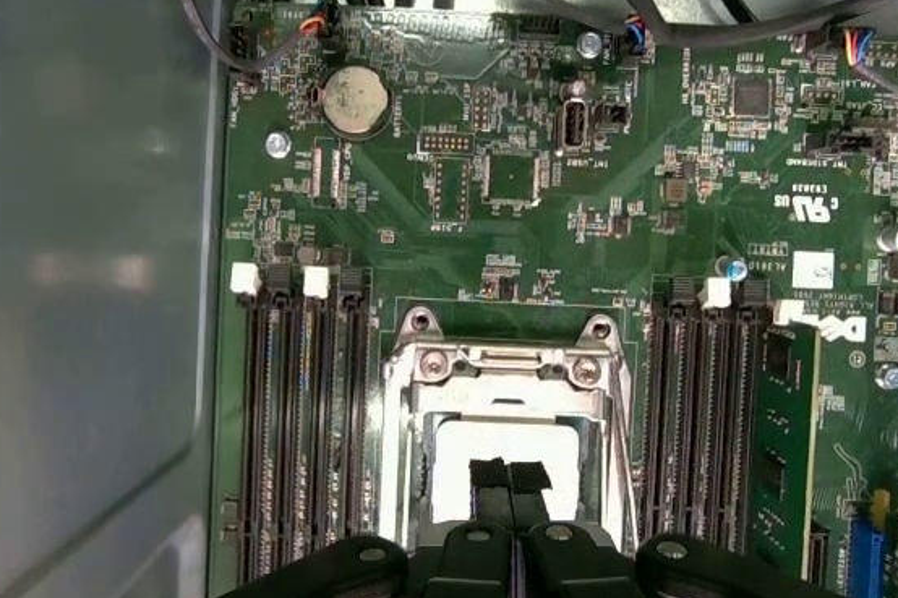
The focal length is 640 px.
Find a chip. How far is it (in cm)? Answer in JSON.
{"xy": [751, 94], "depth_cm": 19.9}
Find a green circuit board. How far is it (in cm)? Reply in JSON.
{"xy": [498, 208], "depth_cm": 19.9}
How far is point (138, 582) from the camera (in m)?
0.159
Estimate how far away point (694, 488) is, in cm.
19.7
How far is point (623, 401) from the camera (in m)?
0.198
